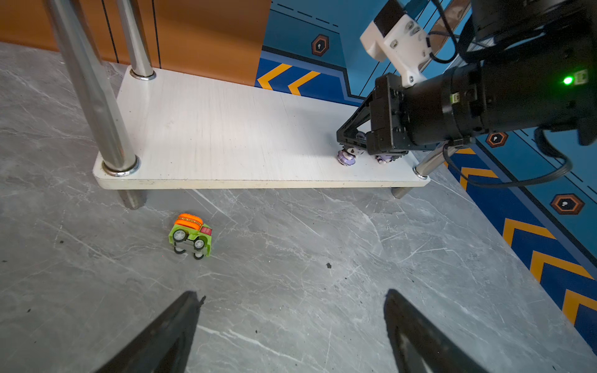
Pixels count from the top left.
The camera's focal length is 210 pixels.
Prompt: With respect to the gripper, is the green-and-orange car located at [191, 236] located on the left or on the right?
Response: left

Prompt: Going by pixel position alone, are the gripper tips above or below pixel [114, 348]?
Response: above

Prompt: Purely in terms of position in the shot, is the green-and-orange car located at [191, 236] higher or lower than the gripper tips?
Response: higher

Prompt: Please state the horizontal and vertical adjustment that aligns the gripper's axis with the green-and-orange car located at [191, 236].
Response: left by 10.8 cm; down by 6.6 cm

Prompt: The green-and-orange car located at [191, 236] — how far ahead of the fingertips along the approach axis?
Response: 12.3 cm

